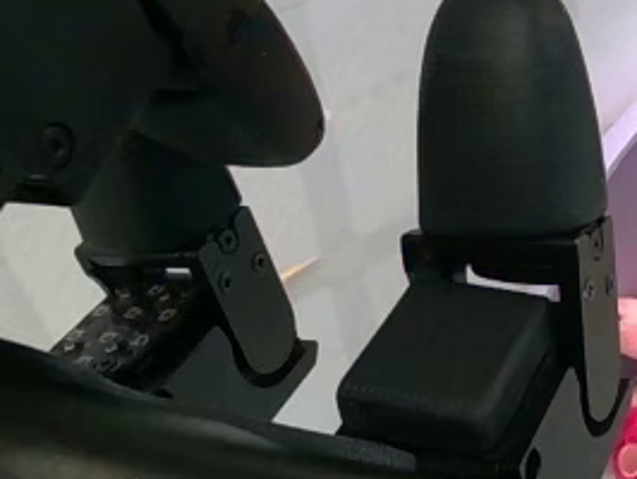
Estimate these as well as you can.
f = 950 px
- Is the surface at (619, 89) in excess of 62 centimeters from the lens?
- no
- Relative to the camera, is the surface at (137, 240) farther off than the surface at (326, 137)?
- no
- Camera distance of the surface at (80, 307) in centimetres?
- 26.3 centimeters
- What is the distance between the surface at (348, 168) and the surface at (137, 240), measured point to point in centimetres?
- 15.4 centimeters
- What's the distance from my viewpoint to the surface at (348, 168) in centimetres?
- 28.1 centimeters
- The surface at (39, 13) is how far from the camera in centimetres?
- 7.8 centimeters
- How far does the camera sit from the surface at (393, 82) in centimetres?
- 27.5 centimeters
